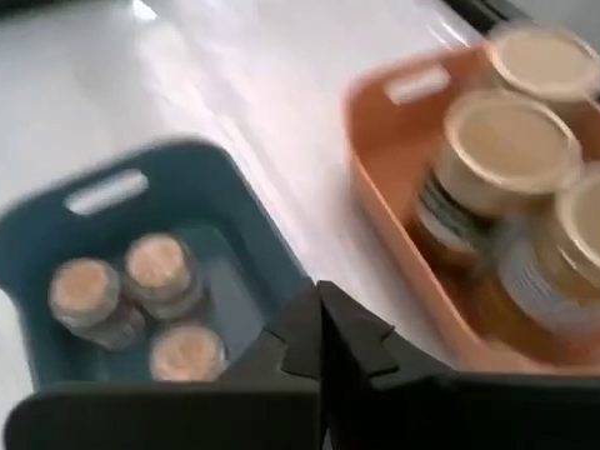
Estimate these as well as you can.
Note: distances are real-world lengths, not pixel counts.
range the spot at 310,69 to the spot at 311,170 - 12.5 centimeters
the spot at 540,296 camera depth - 21.5 centimeters
the spot at 310,69 depth from viewpoint - 40.2 centimeters
